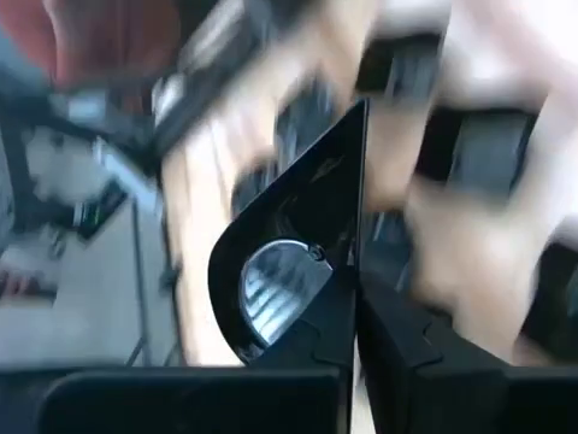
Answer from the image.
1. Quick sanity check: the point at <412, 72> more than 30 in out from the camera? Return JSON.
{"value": false}
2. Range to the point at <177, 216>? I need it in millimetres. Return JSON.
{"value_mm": 643}
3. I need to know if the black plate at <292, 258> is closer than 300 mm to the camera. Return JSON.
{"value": true}
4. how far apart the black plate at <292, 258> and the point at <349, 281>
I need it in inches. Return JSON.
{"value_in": 1.2}
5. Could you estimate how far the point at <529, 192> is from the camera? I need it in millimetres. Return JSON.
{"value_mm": 303}
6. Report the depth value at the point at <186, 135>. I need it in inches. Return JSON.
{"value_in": 27.2}
